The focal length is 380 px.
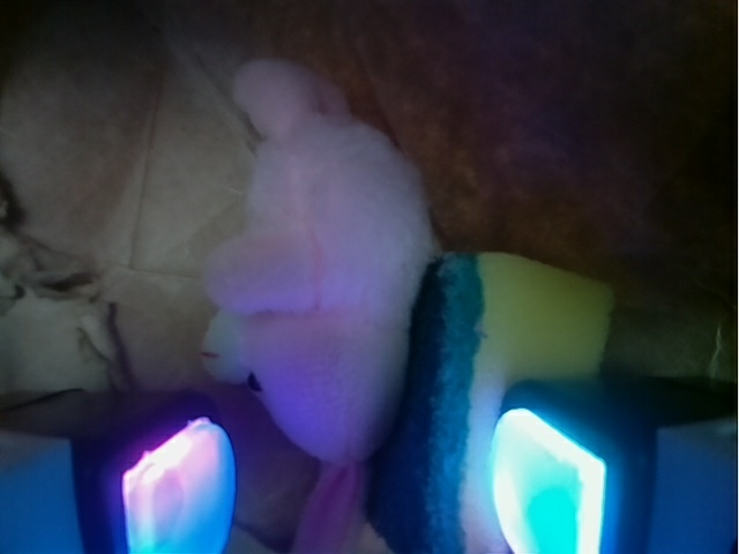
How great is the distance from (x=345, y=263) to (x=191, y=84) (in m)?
0.053

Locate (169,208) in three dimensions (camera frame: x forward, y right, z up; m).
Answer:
(0.078, -0.038, 0.016)

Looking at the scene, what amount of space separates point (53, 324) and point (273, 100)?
0.207 ft

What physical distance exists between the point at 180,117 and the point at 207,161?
0.035 feet

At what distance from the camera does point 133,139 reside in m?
0.075

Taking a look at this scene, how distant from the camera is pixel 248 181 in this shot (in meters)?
0.086

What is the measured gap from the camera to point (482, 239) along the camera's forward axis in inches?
3.55

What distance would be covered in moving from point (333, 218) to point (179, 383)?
0.046 meters

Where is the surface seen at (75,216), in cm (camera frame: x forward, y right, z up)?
(7.0, -5.2, 1.3)

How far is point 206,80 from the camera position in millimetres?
83

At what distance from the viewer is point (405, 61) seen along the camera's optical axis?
8.1 centimetres

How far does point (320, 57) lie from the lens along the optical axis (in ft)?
0.276

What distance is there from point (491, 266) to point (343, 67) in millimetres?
55

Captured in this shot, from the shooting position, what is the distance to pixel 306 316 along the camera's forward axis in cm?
7.3

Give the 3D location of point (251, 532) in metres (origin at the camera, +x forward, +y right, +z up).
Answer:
(0.080, -0.022, -0.055)

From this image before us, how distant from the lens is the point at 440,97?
8.2 cm

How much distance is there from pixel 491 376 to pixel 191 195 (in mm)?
73

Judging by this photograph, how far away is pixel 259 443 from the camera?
3.24 inches
